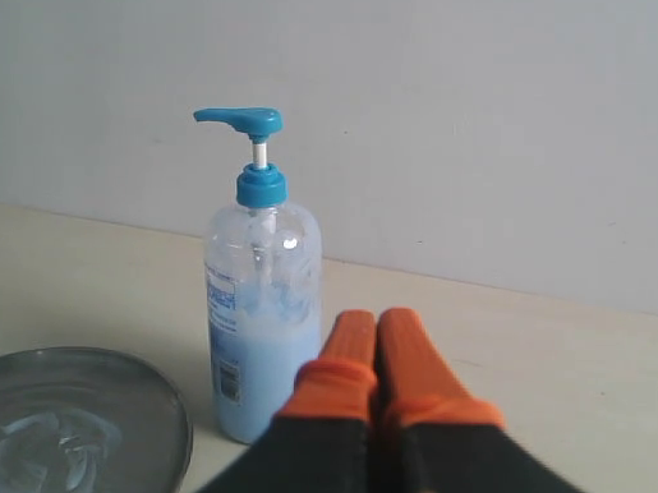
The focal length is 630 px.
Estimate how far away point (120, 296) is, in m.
0.661
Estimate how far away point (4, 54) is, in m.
0.750
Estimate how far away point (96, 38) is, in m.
0.711
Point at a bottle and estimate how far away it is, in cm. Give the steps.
Location: (261, 322)
Edge pixels: (205, 278), (321, 270)
Apparent size = sqrt((321 - 205)^2 + (278 - 270)^2) = 116 px
Physical size ≈ 8.3 cm
Distance = focal length * physical size / apparent size = 630 * 8.3 / 116 = 45.1 cm
